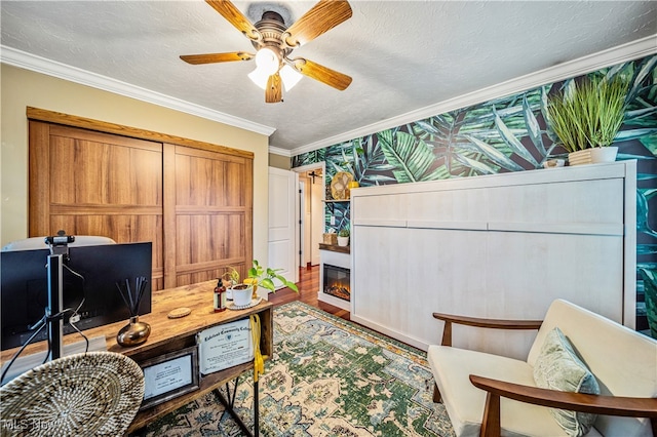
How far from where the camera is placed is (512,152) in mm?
2197

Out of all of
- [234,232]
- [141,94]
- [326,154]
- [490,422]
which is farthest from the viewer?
[326,154]

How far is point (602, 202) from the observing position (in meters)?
1.52

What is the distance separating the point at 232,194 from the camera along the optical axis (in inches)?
121

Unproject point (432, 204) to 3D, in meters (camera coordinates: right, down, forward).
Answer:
(1.04, -0.14, 2.28)

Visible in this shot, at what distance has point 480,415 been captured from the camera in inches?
43.2

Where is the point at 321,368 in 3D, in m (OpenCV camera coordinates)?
(-0.06, 1.34, 2.04)

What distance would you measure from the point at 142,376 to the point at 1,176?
7.74ft

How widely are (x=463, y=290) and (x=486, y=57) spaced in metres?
1.95

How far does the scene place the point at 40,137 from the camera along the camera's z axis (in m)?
1.92

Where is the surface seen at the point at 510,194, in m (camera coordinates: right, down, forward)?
(1.48, -0.20, 1.86)

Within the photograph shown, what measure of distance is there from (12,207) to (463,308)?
385 centimetres

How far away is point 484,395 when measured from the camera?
121 cm

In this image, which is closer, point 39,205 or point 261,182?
point 39,205

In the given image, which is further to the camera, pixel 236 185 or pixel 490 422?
pixel 236 185

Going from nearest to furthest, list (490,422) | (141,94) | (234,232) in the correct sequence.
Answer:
(490,422), (141,94), (234,232)

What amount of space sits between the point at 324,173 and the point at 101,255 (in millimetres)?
3244

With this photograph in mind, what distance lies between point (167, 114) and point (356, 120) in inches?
88.5

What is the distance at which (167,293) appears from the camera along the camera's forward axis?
1551 millimetres

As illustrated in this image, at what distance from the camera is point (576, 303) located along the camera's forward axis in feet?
5.24

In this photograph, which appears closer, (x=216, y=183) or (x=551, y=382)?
(x=551, y=382)

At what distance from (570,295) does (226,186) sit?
3508 millimetres

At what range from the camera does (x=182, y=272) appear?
265 centimetres
